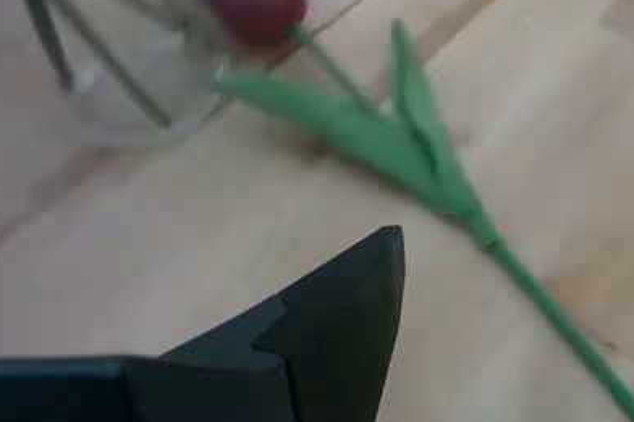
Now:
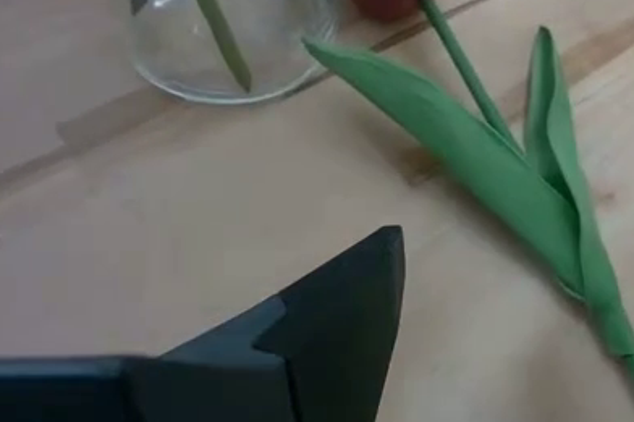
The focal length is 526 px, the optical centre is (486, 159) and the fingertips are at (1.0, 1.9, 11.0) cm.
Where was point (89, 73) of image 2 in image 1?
[40, 145]
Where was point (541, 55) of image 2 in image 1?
[396, 48]
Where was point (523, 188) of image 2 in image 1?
[396, 148]
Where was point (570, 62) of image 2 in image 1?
[423, 43]
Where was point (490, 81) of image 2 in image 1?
[360, 75]
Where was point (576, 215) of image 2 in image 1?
[431, 154]
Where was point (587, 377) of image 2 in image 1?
[469, 268]
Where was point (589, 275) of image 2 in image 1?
[453, 194]
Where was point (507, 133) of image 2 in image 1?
[378, 112]
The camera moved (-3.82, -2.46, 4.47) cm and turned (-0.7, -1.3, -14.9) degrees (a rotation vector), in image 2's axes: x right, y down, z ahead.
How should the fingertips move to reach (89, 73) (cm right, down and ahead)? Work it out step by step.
Same point in image 1: (40, 145)
Lens distortion: small
Without the rotation = (40, 145) rotated by (0.7, 1.3, 14.9) degrees = (78, 28)
Parallax in y = 28 − 73 = -45 px
Pixels from centre = 28 − 159 = -131 px
Depth = (focal length × move down − pixels from centre × move ahead) ÷ parallax = (526 × (-2.46) − (-131) × 4.47) ÷ (-45) = (-1293.96 − (-585.57)) ÷ (-45) = -708.39 ÷ (-45) = 15.7 cm
Right of the camera = (x − centre x) × depth ÷ focal length = (89 − 486) × 15.7 ÷ 526 = -11.8 cm
Down from the camera = (y − centre y) × depth ÷ focal length = (73 − 159) × 15.7 ÷ 526 = -2.6 cm
From the fingertips = (right, down, depth) − fingertips = (-11.8, -2.6, 15.7) − (1.0, 1.9, 11.0) = (-12.8, -4.5, 4.7) cm
Between the fingers? no
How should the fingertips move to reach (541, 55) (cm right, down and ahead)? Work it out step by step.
Same point in image 1: (396, 48)
Lens distortion: small
Without the rotation = (396, 48) rotated by (0.7, 1.3, 14.9) degrees = (440, 24)
Parallax in x = 440 − 541 = -101 px
Pixels from centre = 440 − 486 = -46 px
Depth = (focal length × move right − pixels from centre × move ahead) ÷ parallax = (526 × (-3.82) − (-46) × 4.47) ÷ (-101) = (-2009.32 − (-205.62)) ÷ (-101) = -1803.7 ÷ (-101) = 17.9 cm
Right of the camera = (x − centre x) × depth ÷ focal length = (541 − 486) × 17.9 ÷ 526 = 1.9 cm
Down from the camera = (y − centre y) × depth ÷ focal length = (55 − 159) × 17.9 ÷ 526 = -3.5 cm
From the fingertips = (right, down, depth) − fingertips = (1.9, -3.5, 17.9) − (1.0, 1.9, 11.0) = (0.9, -5.4, 6.9) cm
Between the fingers? no
